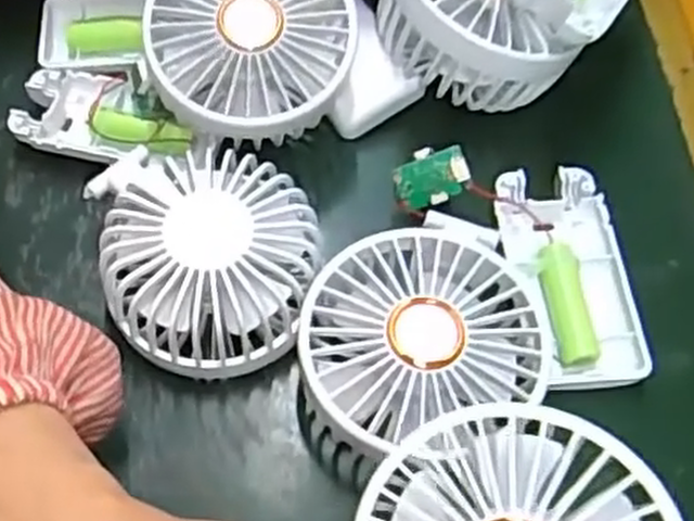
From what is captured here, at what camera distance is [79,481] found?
0.777 feet

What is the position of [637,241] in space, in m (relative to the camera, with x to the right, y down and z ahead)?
(0.120, -0.008, 0.382)

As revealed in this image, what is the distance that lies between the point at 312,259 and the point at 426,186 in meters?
0.07

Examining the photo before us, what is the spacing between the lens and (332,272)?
32.0cm

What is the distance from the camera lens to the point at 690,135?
0.41 m

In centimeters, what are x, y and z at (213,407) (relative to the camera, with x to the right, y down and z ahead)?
(-5.4, 5.8, 34.0)

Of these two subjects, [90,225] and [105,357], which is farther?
[90,225]

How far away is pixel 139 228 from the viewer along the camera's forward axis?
1.044ft

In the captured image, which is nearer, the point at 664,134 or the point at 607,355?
the point at 607,355

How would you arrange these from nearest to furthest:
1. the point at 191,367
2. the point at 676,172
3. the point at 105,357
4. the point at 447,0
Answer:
the point at 105,357 < the point at 191,367 < the point at 447,0 < the point at 676,172

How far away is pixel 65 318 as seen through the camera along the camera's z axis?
27.8 cm

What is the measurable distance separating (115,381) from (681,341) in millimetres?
224

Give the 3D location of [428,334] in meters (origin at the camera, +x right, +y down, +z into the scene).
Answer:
(0.027, 0.026, 0.309)

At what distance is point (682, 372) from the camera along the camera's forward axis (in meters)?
0.36

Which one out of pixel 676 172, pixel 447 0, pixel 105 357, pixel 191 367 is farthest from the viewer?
pixel 676 172

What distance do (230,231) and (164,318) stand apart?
0.133 ft

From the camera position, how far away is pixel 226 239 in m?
0.32

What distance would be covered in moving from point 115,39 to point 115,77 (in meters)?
0.02

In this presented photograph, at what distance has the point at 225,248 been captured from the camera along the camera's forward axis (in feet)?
1.03

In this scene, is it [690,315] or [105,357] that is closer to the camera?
[105,357]

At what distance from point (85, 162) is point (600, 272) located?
22.3cm

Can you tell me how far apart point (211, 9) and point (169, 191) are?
78 mm

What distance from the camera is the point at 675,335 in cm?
36.5
